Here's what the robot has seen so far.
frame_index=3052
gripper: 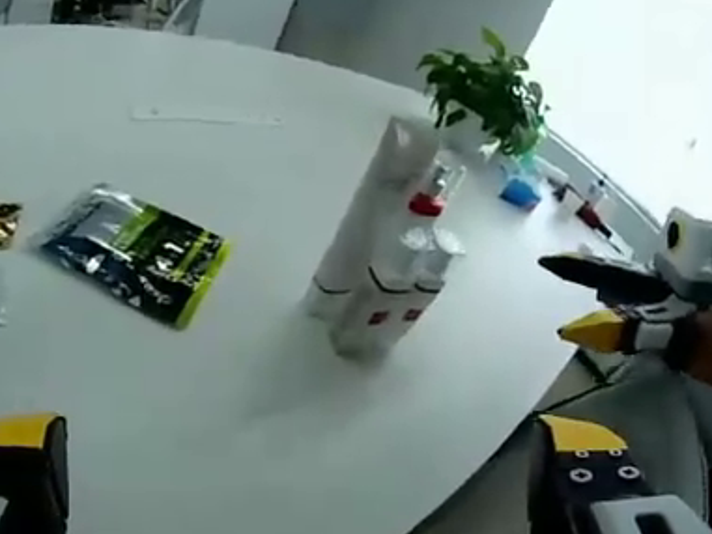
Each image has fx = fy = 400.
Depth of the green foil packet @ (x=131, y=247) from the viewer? I'd estimate 0.297 meters.
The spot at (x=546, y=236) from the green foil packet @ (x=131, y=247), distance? That's roughly 0.886 meters.
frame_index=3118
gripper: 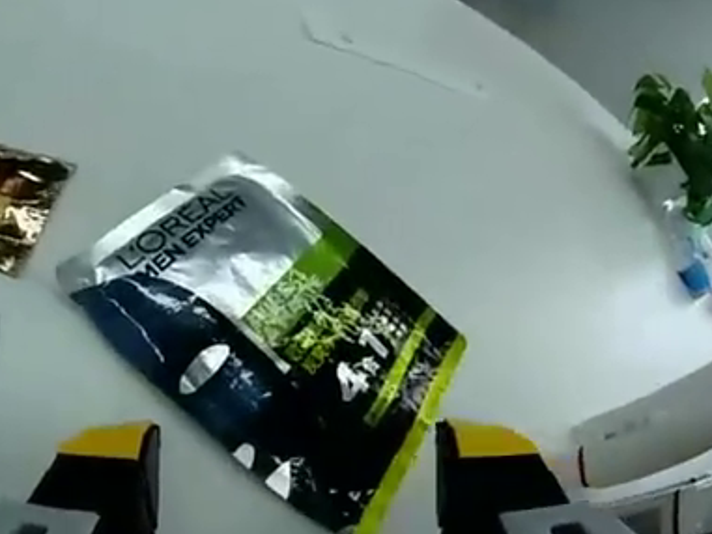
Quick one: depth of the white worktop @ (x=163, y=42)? Estimated at 0.218 meters.
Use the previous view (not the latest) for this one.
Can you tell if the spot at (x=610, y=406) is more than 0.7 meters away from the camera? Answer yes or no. no
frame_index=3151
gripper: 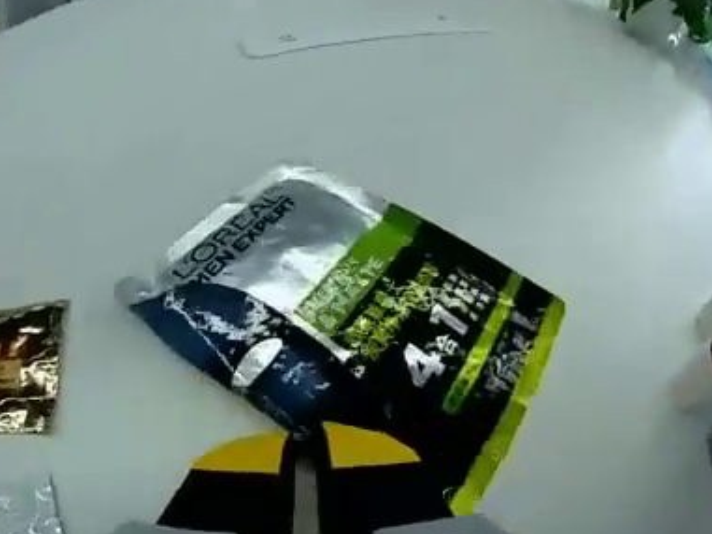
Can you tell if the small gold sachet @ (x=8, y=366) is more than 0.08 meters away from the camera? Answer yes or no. yes
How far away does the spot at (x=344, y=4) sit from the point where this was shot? 0.400 meters from the camera.
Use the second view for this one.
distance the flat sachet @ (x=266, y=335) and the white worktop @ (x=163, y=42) About 0.217 meters apart.
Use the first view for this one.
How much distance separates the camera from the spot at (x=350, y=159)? The camera is 0.658 meters from the spot at (x=350, y=159).
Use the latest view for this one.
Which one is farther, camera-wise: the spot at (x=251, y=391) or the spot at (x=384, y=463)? My answer is the spot at (x=251, y=391).
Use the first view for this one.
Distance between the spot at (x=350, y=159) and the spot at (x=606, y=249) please Around 1.049 meters, point to point.
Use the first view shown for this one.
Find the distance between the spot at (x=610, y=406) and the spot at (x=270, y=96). Best guess: 0.780 meters.
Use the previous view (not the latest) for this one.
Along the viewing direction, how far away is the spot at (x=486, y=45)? That's 0.641 meters.
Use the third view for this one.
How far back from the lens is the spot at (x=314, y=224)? Roughly 0.169 meters.
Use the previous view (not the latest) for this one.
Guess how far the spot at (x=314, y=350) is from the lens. The spot at (x=314, y=350) sits about 0.158 meters away.
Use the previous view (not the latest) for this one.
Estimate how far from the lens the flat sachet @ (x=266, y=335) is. 0.151 meters.
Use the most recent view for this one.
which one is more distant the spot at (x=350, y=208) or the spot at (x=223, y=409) The farther one is the spot at (x=350, y=208).
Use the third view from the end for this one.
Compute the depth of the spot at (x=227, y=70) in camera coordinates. The spot at (x=227, y=70) sits about 0.782 meters away.
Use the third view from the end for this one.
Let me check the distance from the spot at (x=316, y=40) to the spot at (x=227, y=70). Close to 2.941 meters.
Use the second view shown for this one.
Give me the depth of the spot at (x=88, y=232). 0.135 meters, roughly.
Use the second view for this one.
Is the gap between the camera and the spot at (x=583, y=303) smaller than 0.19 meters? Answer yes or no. no
